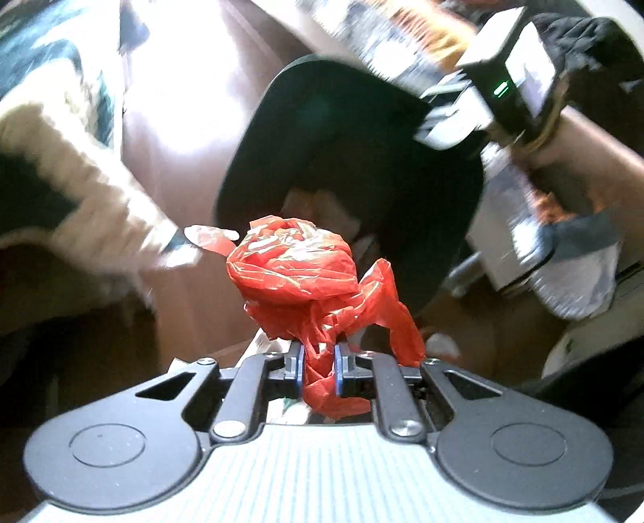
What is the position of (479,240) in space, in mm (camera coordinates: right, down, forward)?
(241, -43, 408)

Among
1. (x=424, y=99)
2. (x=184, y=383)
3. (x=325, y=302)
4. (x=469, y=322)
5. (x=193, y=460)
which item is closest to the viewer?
(x=193, y=460)

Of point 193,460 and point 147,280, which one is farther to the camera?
point 147,280

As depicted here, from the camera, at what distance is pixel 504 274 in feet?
1.24

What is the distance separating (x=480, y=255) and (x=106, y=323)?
600 millimetres

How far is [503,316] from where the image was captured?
60.1 centimetres

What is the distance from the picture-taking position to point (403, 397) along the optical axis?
7.1 centimetres

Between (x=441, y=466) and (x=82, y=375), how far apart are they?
508 millimetres

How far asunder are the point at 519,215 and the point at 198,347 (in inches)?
19.25

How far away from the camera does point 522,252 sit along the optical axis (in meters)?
0.32

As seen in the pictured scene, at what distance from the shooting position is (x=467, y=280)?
0.54 metres

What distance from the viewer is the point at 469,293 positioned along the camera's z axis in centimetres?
59.4

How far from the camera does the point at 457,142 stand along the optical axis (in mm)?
170

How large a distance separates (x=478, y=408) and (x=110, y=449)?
0.279 feet

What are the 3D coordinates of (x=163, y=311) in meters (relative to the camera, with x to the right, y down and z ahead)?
(-0.248, 0.068, 0.423)

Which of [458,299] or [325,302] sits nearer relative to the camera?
[325,302]

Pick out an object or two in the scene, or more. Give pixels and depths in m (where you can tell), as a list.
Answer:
- dark teal trash bin (281, 133)
- crumpled red plastic bag (298, 274): 0.128 m

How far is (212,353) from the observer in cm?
42.1
